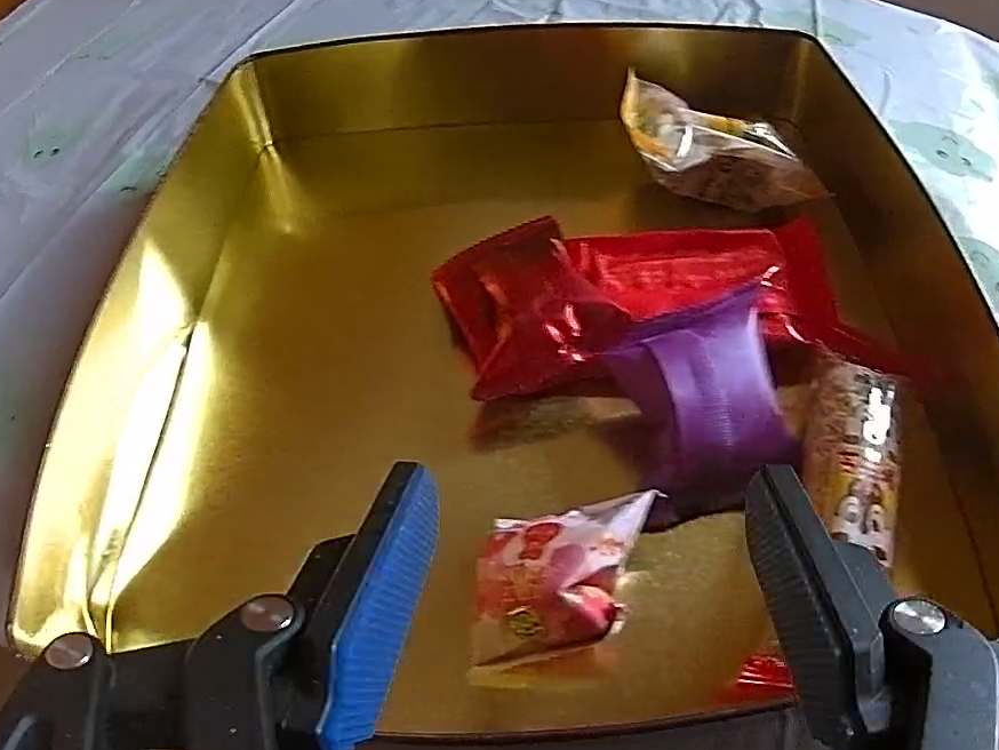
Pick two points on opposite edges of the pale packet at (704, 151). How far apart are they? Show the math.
Actual size ~ 8.7 cm
Edge pixels: (621, 119), (821, 196)
Size in the image = sqrt((821 - 621)**2 + (196 - 119)**2) = 214 px
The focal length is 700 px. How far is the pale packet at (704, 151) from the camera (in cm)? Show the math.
Distance = focal length * actual size / size in the image = 700 * 8.7 / 214 = 28.5 cm
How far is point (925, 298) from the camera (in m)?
0.227
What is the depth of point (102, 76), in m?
0.373
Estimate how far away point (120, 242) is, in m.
0.272
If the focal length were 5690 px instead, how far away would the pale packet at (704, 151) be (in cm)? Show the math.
Distance = focal length * actual size / size in the image = 5690 * 8.7 / 214 = 231.3 cm
